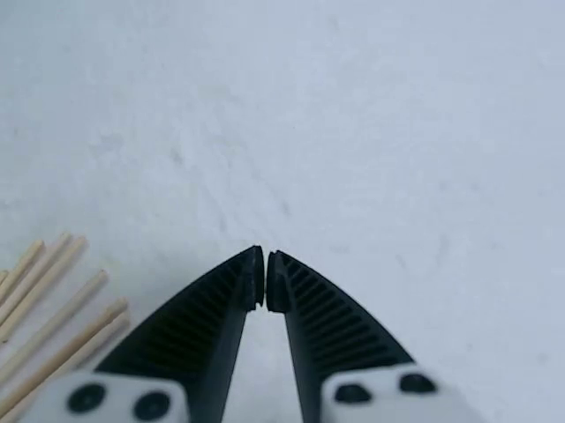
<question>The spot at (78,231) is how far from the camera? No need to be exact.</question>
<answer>23 centimetres.</answer>
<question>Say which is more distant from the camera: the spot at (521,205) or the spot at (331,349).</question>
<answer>The spot at (521,205).</answer>
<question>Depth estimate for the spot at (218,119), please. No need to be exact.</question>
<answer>24 centimetres.</answer>
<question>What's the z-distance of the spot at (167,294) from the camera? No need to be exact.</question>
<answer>22 centimetres.</answer>
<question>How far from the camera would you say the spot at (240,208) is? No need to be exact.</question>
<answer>22 centimetres.</answer>
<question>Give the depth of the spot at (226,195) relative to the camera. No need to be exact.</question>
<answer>22 centimetres.</answer>
